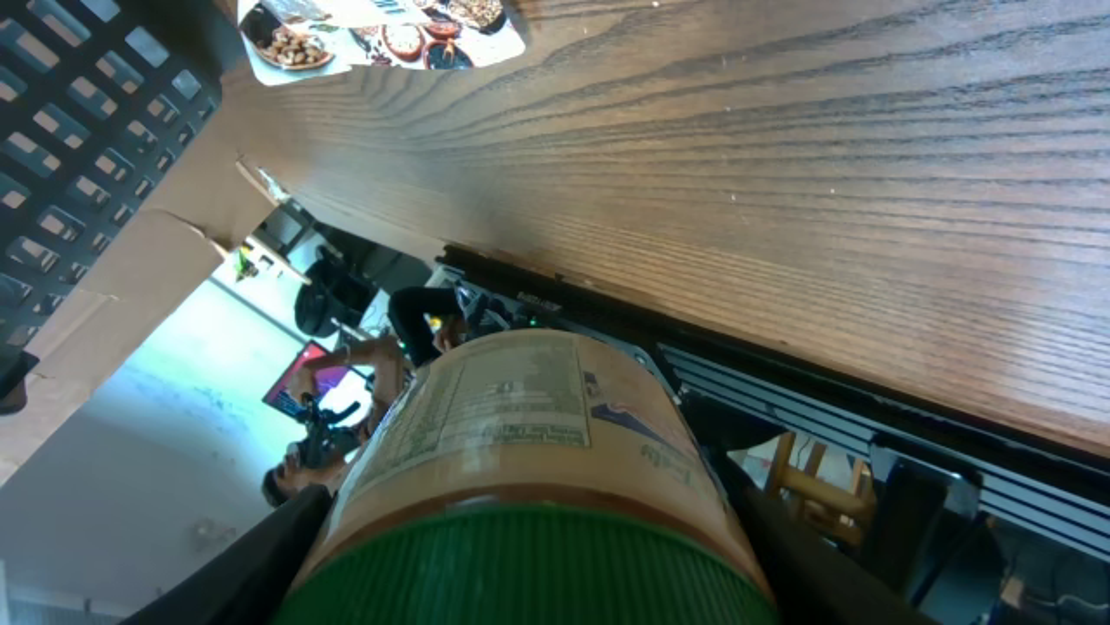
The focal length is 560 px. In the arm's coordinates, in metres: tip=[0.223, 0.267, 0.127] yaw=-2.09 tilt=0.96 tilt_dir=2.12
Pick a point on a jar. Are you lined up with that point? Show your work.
Jar: at (519, 433)
Where the gripper would land if lowered vertically: (873, 11)
Error right in the picture ≈ -0.009 m
Error up in the picture ≈ 0.024 m (as if seen from straight overhead; perspective puts the point's pixel below the landing spot)
Picture right, in the arm's axes = (cos(yaw), sin(yaw)) = (cos(-2.09), sin(-2.09)) = (-0.496, -0.868)
Picture up, in the arm's axes = (-sin(yaw), cos(yaw)) = (0.868, -0.496)
Move = error right * picture right + error up * picture up = -0.009 * (-0.496, -0.868) + 0.024 * (0.868, -0.496) = (0.025, -0.004) m
Goal = tip + move = (0.223, 0.267) + (0.025, -0.004) = (0.248, 0.263) m
Distance to move = sqrt(0.025^2 + (-0.004)^2) = 0.025 m
Lined up (within 0.02 m)? 0.025 >= 0.02, so no
